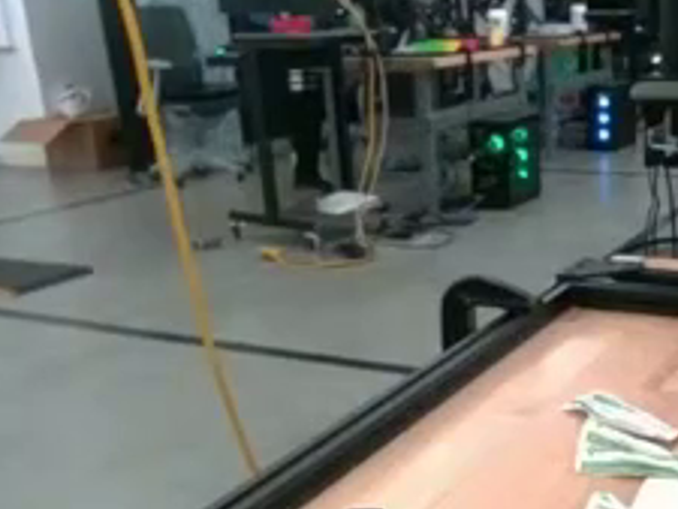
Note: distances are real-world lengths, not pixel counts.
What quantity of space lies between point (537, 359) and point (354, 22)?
3.815 meters

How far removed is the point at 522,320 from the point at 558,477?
0.784ft

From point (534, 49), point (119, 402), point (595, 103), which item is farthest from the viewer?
point (595, 103)

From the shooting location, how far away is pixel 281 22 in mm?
4575

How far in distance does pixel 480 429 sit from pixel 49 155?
213.14 inches

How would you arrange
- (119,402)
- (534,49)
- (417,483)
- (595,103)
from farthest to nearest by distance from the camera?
(595,103) > (534,49) > (119,402) > (417,483)

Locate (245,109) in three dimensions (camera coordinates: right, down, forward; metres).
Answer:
(-0.382, -0.628, 4.621)

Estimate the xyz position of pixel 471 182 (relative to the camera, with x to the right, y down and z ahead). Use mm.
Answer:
(666, -359, 4903)

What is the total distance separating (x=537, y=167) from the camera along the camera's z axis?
4.854m

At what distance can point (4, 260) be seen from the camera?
450.5cm

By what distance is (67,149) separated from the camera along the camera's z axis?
5725 millimetres

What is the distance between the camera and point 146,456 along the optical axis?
255.7 centimetres

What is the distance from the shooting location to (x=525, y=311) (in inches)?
29.02

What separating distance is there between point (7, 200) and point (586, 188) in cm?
302.1

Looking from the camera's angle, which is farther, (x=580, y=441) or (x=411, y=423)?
(x=411, y=423)

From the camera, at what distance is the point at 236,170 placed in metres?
5.435

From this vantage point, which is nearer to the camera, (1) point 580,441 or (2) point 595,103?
(1) point 580,441

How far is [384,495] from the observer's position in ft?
1.645

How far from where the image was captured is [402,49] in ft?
14.367

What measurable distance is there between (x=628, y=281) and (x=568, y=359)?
15.7cm

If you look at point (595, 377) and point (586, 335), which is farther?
point (586, 335)

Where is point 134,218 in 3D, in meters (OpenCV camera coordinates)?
(-0.959, -0.159, 5.142)

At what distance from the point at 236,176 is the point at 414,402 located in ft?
16.198
